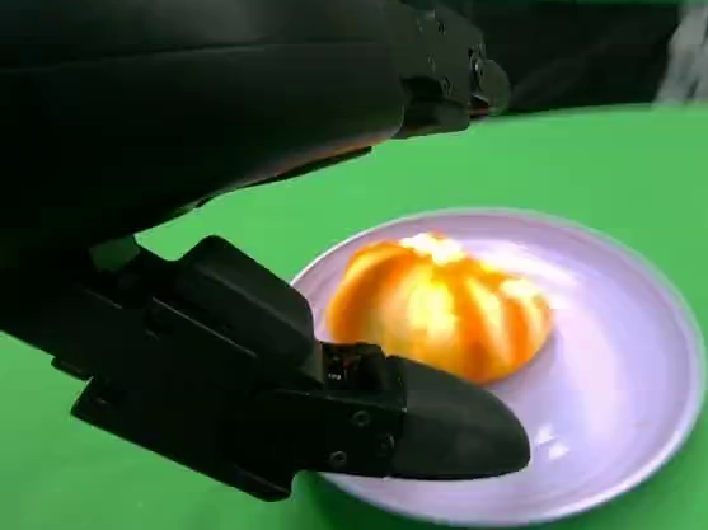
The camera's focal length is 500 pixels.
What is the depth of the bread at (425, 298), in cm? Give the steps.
Actual size ≈ 10.5 cm
Endpoints: (342, 275), (550, 334)
Size in pixels = √((550 - 342)² + (334 - 275)²) = 216 px
Distance = focal length · actual size / size in pixels = 500 · 10.5 / 216 = 24.3 cm
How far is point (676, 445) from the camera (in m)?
0.177
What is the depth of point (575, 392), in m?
0.224
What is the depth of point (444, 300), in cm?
22.4
